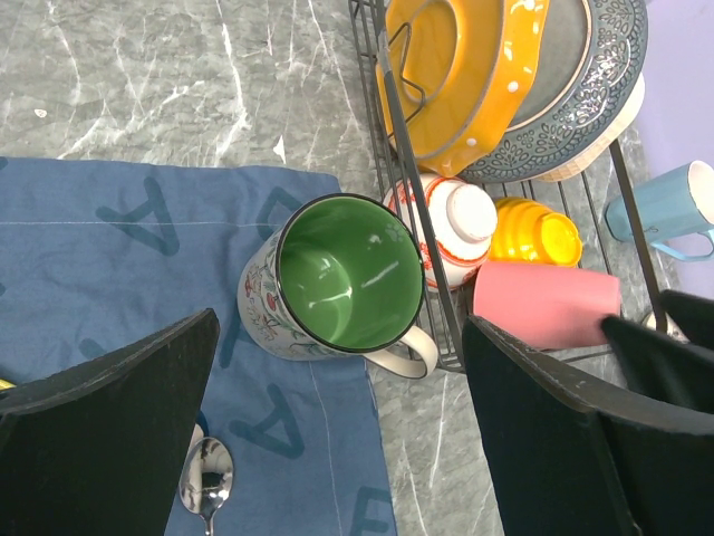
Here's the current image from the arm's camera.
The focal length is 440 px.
Prompt: Is the surface at x=379, y=77 located more distant from the camera compared to the surface at x=103, y=92?
Response: yes

Prompt: Is the surface at x=649, y=318 located more distant from the camera compared to the surface at x=522, y=163?
Response: yes

Prompt: So how far away from us is the surface at x=388, y=76 in this picture (inches)? Round it. Tell me briefly.
Response: The estimated depth of the surface at x=388, y=76 from the camera is 13 inches.

Prompt: Find the distance between the surface at x=426, y=362 and the camera. I need it in inches. Round it. Tell me briefly.
Response: The surface at x=426, y=362 has a depth from the camera of 12 inches.

Prompt: How far is it from the surface at x=426, y=362 over to the surface at x=522, y=163 (inches)? Round it. Tell me briefly.
Response: The surface at x=426, y=362 and the surface at x=522, y=163 sit about 8 inches from each other.

